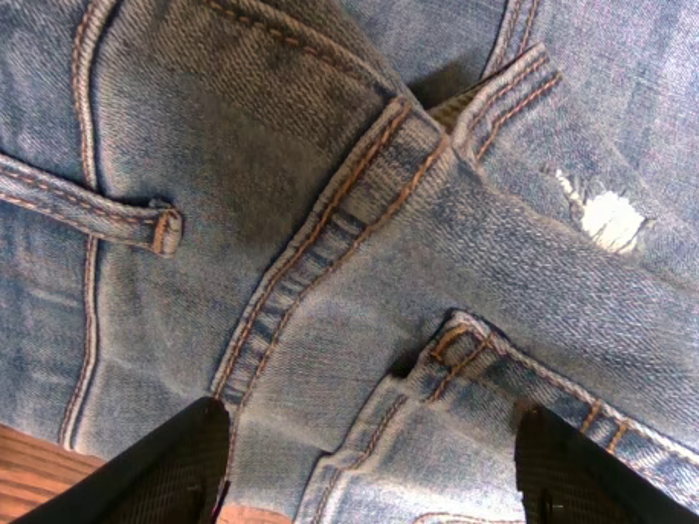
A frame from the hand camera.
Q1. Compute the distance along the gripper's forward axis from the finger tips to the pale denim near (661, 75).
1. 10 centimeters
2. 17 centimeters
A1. 1

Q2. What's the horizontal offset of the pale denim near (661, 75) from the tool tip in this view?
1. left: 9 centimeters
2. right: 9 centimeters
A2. 2

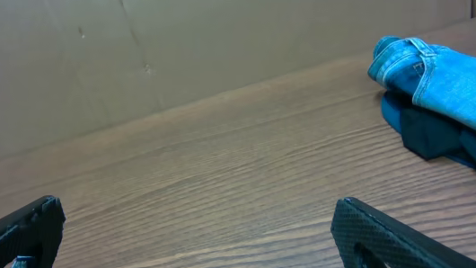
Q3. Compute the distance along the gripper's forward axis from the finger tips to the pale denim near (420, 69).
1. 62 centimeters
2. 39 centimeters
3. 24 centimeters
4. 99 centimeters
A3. 3

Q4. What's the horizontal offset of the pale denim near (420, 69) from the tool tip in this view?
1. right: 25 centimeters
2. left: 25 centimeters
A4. 1

